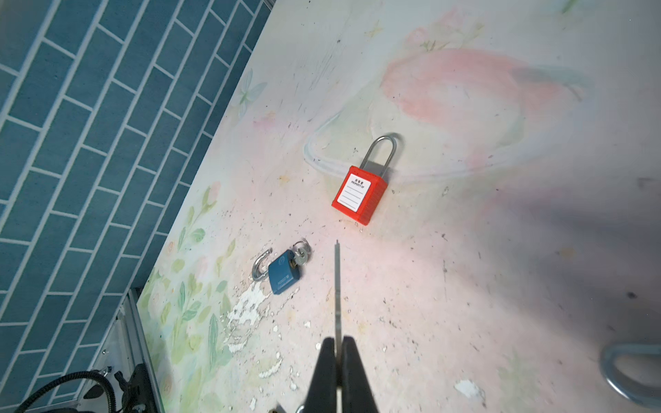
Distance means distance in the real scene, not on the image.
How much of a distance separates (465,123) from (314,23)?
0.335 m

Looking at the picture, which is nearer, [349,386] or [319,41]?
[349,386]

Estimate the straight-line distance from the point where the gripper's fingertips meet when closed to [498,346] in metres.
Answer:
0.129

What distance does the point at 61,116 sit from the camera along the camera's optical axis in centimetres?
39.5

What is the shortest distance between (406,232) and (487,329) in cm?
8.8

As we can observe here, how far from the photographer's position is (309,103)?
0.345 metres

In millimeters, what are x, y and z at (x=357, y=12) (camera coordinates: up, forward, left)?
(276, 336, -31)

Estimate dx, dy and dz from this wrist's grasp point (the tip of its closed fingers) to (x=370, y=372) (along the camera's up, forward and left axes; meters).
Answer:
(-0.073, 0.103, -0.030)

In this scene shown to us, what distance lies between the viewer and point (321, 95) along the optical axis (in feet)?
1.096

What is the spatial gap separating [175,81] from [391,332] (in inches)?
23.51

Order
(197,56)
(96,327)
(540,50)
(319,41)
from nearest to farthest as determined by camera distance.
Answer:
(540,50), (319,41), (197,56), (96,327)

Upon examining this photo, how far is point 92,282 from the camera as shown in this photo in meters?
0.499

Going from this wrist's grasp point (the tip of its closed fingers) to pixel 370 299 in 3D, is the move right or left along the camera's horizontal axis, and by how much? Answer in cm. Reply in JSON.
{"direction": "right", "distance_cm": 3.3}

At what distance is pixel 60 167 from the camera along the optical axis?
0.412m

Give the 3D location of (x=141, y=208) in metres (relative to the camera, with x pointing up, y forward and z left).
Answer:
(0.016, 0.516, 0.433)

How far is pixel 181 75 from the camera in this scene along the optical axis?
489mm

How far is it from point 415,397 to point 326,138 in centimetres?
26.6

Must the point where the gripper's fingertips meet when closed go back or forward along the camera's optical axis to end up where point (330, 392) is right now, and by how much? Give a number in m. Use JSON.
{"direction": "back", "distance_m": 0.028}

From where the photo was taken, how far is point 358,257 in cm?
23.2

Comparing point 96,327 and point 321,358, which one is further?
point 96,327

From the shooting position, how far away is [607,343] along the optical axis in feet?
0.425

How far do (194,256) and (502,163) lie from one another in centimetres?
46.6

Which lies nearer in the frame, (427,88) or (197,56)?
(427,88)

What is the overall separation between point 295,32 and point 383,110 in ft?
0.952

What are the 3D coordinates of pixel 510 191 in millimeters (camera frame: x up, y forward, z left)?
(18, 175, -130)

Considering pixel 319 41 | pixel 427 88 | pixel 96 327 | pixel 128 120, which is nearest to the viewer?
pixel 427 88

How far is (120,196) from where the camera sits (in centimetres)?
48.3
